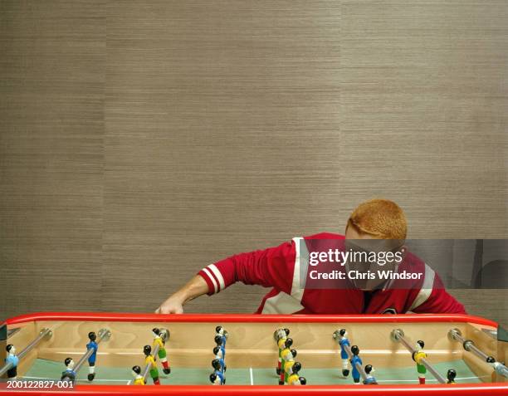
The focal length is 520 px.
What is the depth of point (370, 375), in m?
1.178
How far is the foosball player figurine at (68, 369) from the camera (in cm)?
112.6
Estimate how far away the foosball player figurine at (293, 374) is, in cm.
124.0
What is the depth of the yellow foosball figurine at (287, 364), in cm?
135.0
